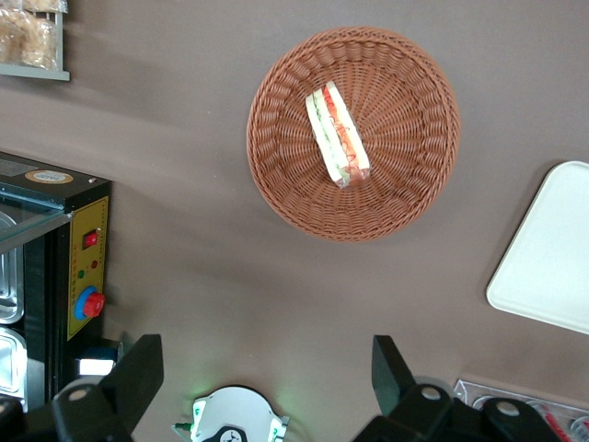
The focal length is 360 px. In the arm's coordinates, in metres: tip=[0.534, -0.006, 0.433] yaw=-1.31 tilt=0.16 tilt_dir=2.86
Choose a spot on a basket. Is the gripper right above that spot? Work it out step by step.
Basket: at (404, 193)
Spot straight below the gripper: (309, 179)
Gap right in the picture: about 0.146 m
Gap up in the picture: about -0.019 m
Picture right, in the arm's axes = (cos(yaw), sin(yaw)) = (cos(-1.31), sin(-1.31)) = (0.258, -0.966)
Picture up, in the arm's axes = (-sin(yaw), cos(yaw)) = (0.966, 0.258)
Move = gap right * picture right + gap up * picture up = 0.146 * (0.258, -0.966) + (-0.019) * (0.966, 0.258) = (0.019, -0.146) m
New position = tip + move = (0.534, -0.006) + (0.019, -0.146) = (0.553, -0.152) m
Length of the move = sqrt(0.019^2 + (-0.146)^2) = 0.147 m
Lined up (within 0.02 m)? 0.147 >= 0.02, so no
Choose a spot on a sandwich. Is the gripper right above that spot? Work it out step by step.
Sandwich: at (337, 135)
Spot straight below the gripper: (309, 179)
Gap right in the picture: about 0.039 m
Gap up in the picture: about 0.071 m
Picture right, in the arm's axes = (cos(yaw), sin(yaw)) = (cos(-1.31), sin(-1.31)) = (0.258, -0.966)
Picture up, in the arm's axes = (-sin(yaw), cos(yaw)) = (0.966, 0.258)
Move = gap right * picture right + gap up * picture up = 0.039 * (0.258, -0.966) + 0.071 * (0.966, 0.258) = (0.079, -0.019) m
New position = tip + move = (0.534, -0.006) + (0.079, -0.019) = (0.613, -0.025) m
Length of the move = sqrt(0.079^2 + (-0.019)^2) = 0.081 m
Lined up (within 0.02 m)? 0.081 >= 0.02, so no
